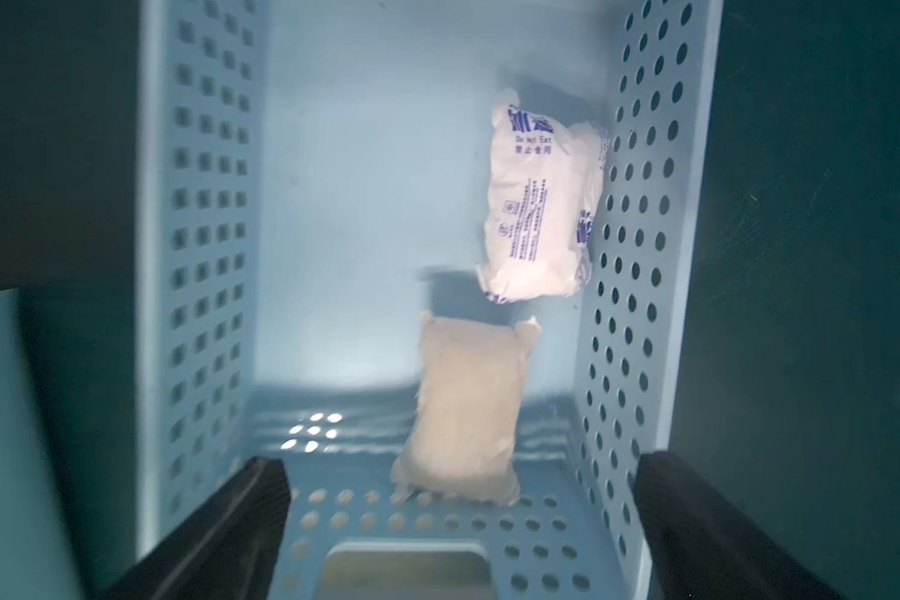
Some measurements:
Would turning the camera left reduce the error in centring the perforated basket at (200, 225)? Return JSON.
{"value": "yes"}

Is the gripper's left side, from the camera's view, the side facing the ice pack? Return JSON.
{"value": "no"}

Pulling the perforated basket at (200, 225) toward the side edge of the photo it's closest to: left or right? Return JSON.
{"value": "left"}

